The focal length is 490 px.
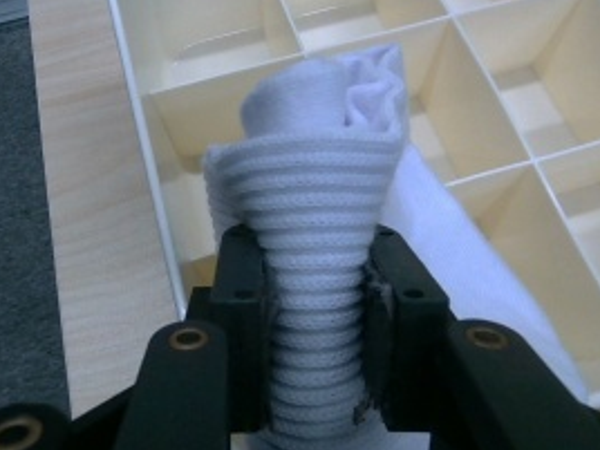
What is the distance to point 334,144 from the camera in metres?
0.084

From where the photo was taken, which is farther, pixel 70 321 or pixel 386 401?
pixel 70 321

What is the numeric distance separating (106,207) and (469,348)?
17.8cm

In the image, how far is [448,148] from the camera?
211 mm

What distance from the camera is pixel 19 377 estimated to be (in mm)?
774

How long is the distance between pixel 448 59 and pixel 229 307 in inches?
6.14

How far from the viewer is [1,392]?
2.509ft

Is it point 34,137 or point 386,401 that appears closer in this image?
point 386,401

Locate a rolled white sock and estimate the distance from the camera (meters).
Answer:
[321, 216], 0.088 meters

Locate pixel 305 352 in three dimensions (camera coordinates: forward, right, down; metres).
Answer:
(0.088, 0.001, 0.023)

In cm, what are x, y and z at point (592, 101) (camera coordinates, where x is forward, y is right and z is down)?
(20.5, 11.9, -5.0)

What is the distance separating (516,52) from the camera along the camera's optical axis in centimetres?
21.9

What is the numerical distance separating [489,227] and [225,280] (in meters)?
0.147

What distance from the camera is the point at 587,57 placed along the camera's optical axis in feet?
0.658

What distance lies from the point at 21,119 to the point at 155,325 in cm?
94.8

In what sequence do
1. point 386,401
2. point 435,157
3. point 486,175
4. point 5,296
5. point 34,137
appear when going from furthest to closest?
point 34,137
point 5,296
point 435,157
point 486,175
point 386,401

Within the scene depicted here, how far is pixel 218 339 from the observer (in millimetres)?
68

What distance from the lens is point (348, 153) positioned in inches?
3.35
